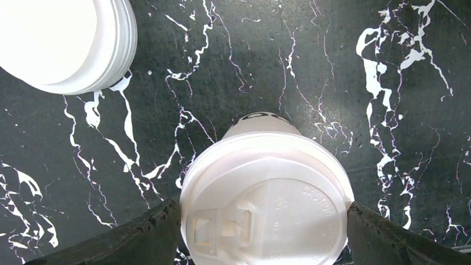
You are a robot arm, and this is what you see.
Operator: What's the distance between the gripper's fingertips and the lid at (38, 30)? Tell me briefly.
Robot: Around 172 mm to the lid at (38, 30).
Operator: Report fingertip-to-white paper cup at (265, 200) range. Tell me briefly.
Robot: About 12 mm straight-line.
